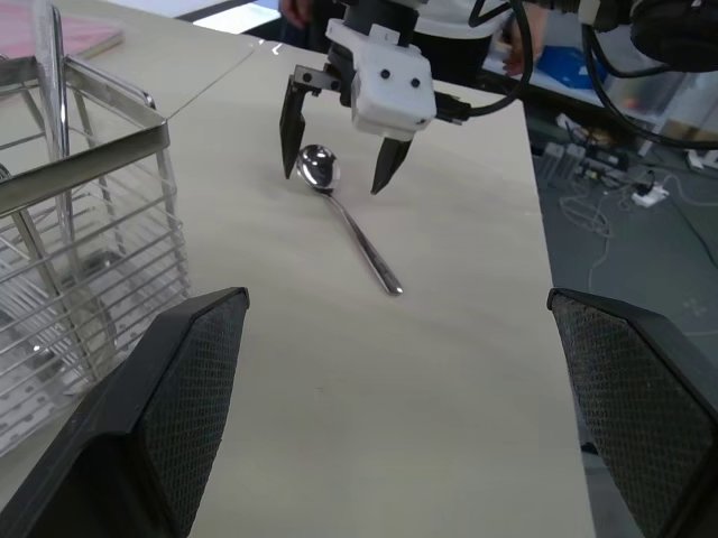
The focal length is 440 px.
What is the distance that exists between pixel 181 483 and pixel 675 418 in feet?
0.238

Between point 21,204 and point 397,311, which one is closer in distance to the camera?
point 21,204

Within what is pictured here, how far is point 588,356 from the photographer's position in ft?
0.283

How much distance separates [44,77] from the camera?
19.9 centimetres

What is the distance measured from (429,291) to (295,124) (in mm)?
168

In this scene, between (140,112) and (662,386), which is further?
(140,112)

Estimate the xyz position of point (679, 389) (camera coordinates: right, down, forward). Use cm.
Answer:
(4.5, 1.7, 6.1)

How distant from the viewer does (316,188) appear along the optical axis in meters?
0.390

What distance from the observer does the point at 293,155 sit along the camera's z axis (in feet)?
1.215

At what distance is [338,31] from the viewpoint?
0.297 m

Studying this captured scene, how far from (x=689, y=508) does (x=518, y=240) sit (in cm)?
35.3

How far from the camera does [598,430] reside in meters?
0.083

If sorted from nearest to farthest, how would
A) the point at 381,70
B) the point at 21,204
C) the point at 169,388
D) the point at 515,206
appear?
1. the point at 169,388
2. the point at 21,204
3. the point at 381,70
4. the point at 515,206

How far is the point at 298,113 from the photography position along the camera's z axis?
13.70 inches

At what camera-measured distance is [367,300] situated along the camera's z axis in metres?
0.311

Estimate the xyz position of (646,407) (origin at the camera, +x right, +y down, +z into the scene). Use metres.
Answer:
(0.045, 0.021, 0.069)

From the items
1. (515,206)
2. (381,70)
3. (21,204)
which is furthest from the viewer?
(515,206)

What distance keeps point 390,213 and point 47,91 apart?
0.843ft

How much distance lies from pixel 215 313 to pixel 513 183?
446mm

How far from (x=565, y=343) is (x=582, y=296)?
11 millimetres

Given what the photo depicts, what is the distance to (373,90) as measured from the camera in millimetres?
263

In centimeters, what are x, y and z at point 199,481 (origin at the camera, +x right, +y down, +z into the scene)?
(-2.6, 3.4, 7.1)
